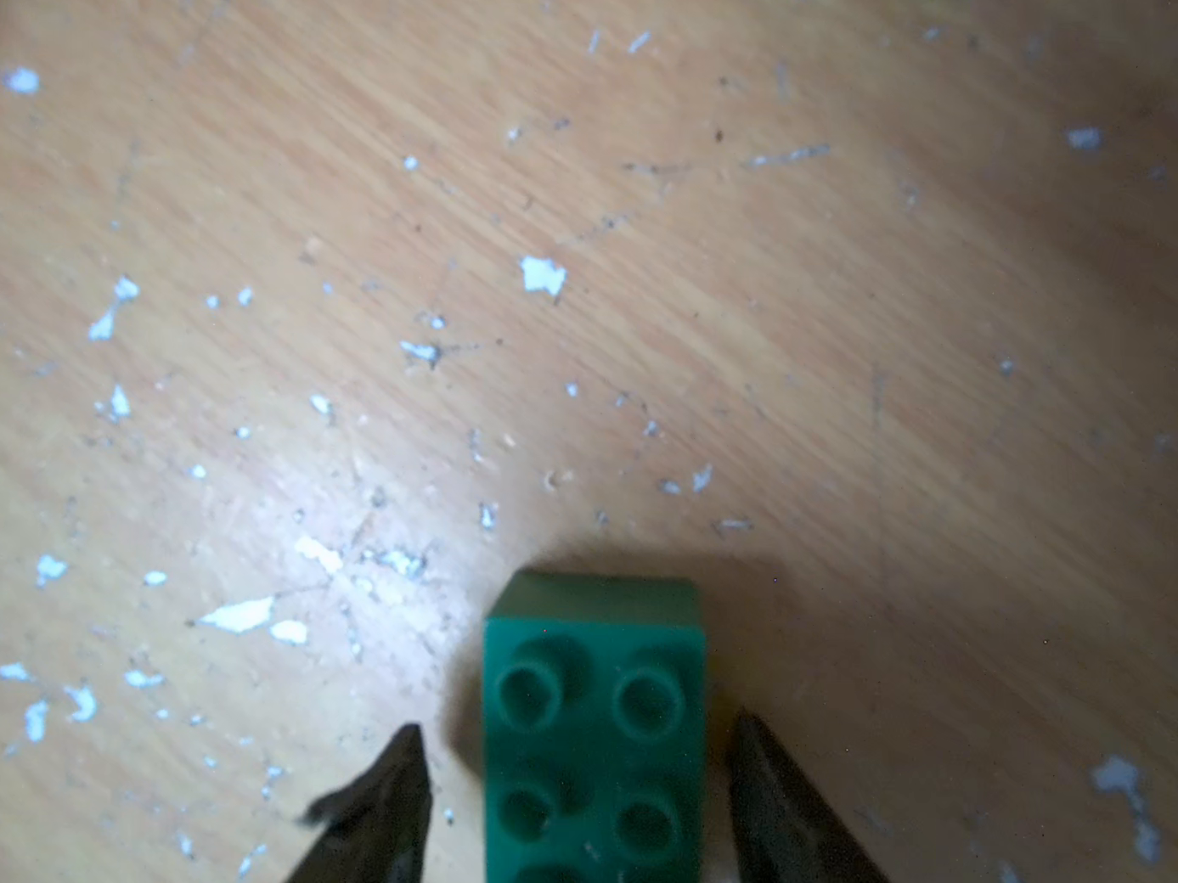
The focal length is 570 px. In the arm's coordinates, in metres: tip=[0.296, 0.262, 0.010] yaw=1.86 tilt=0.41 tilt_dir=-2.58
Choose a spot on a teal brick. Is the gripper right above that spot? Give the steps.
Teal brick: pixel (594, 762)
Spot straight below the gripper: (568, 752)
Offset right in the picture: about 0.005 m
Offset up in the picture: about 0.008 m
Picture right, in the arm's axes = (cos(yaw), sin(yaw)) = (cos(1.86), sin(1.86)) = (-0.285, 0.958)
Picture up, in the arm's axes = (-sin(yaw), cos(yaw)) = (-0.958, -0.285)
Move = offset right * picture right + offset up * picture up = 0.005 * (-0.285, 0.958) + 0.008 * (-0.958, -0.285) = (-0.009, 0.003) m
Target = tip + move = (0.296, 0.262) + (-0.009, 0.003) = (0.287, 0.265) m
Length of the move = sqrt((-0.009)^2 + 0.003^2) = 0.009 m
Lined up (within 0.02 m)? 0.009 < 0.02, so yes
